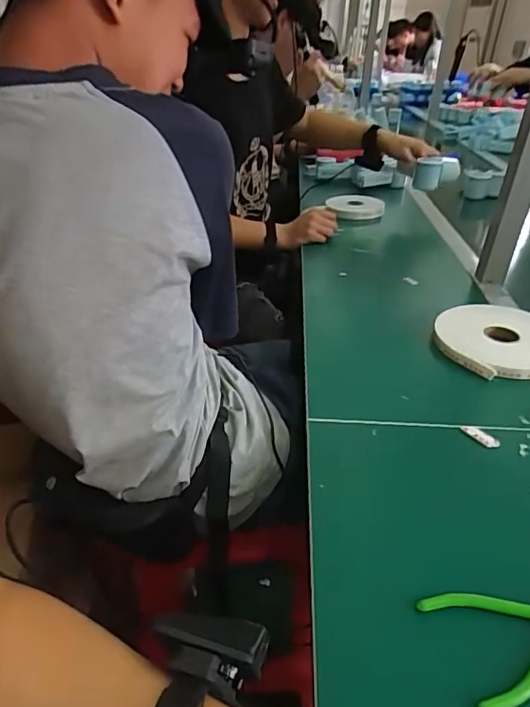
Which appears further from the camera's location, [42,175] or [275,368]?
[275,368]

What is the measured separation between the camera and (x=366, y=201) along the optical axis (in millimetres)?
1296

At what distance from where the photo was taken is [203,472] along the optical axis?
1.776 feet

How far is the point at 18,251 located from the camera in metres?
0.41

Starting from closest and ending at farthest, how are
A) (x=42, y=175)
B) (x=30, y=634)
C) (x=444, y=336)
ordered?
(x=30, y=634) < (x=42, y=175) < (x=444, y=336)

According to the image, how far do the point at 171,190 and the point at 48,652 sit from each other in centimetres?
36.6

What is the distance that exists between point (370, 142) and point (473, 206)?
0.39 meters

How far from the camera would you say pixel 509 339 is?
69.8cm

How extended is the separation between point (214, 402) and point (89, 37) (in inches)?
15.03

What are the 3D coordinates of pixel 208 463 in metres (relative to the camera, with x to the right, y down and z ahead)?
(-0.065, 0.124, 0.539)

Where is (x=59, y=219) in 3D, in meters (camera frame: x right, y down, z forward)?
(-0.172, -0.110, 0.408)

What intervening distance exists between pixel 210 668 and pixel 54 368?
0.914 ft

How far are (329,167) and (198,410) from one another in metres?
1.23

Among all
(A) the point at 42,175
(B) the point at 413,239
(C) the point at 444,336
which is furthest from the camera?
(B) the point at 413,239

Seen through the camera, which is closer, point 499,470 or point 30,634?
point 30,634

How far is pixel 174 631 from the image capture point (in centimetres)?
29.9

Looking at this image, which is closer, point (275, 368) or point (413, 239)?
point (275, 368)

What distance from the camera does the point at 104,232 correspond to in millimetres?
414

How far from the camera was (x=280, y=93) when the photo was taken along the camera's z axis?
1122mm

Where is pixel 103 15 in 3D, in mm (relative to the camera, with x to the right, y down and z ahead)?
(-151, -310, 469)

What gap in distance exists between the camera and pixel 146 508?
537 mm

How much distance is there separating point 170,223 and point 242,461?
0.870 feet

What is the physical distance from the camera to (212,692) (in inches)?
10.91
